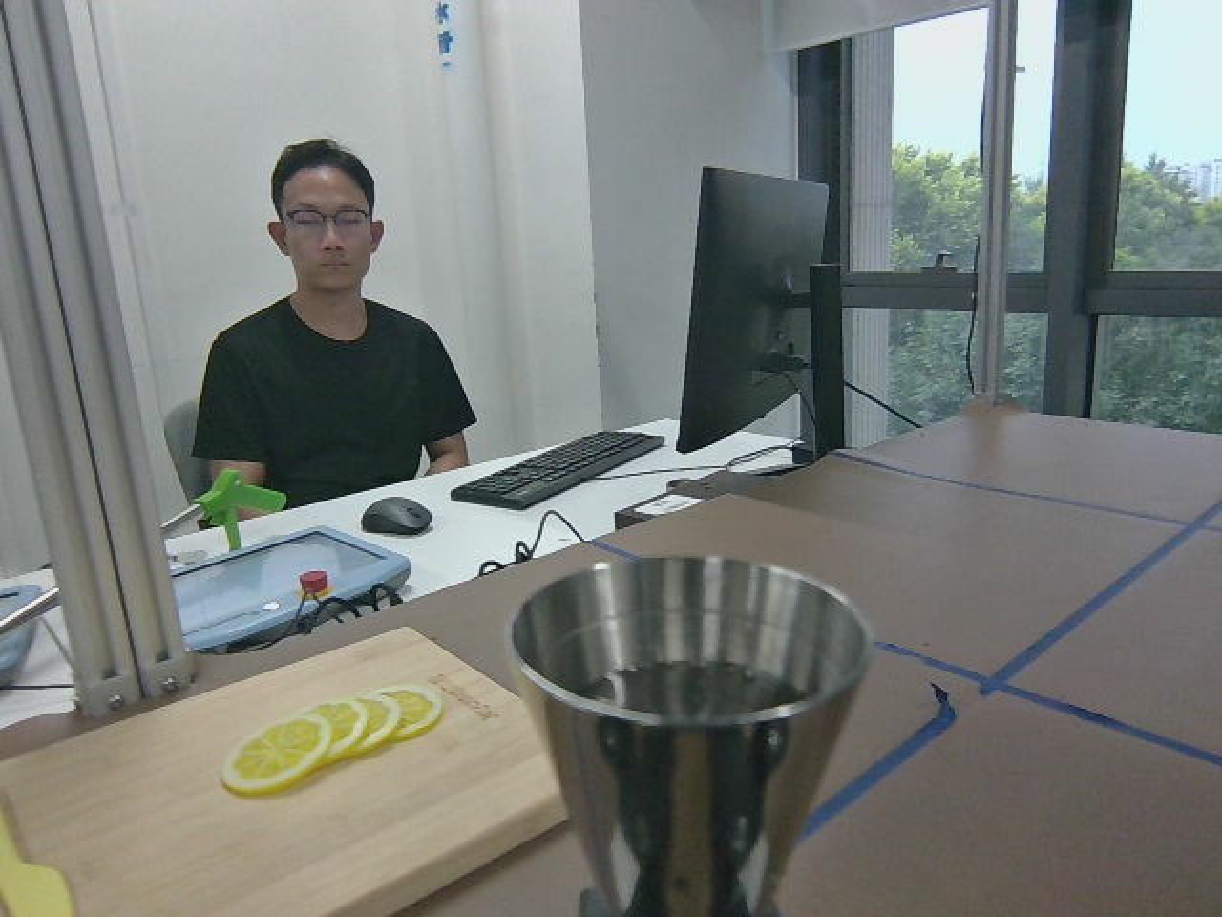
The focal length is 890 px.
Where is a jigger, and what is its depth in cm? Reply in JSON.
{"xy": [690, 682], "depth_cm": 19.5}
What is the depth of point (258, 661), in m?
0.619
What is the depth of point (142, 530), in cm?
56.0
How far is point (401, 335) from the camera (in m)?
1.753
